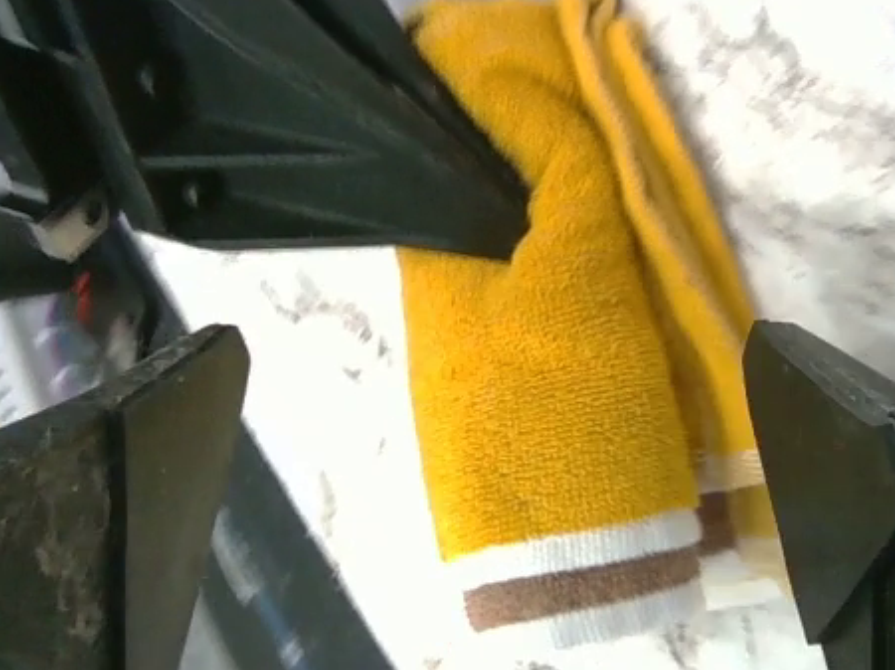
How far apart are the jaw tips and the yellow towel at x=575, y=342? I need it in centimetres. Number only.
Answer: 2.3
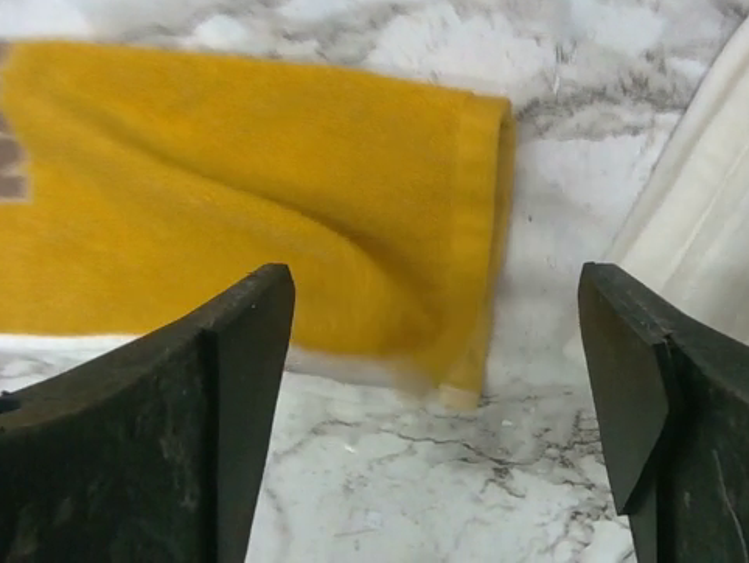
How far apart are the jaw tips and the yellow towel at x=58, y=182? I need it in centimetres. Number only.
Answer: 19.5
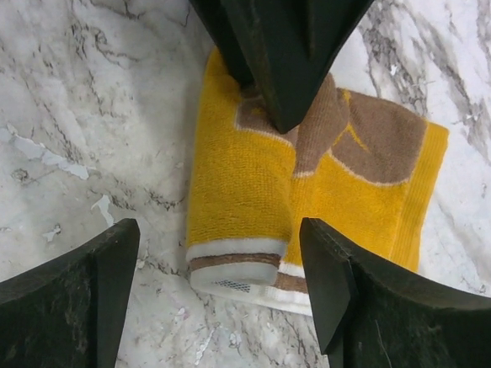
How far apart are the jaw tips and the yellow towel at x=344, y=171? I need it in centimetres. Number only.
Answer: 10.4
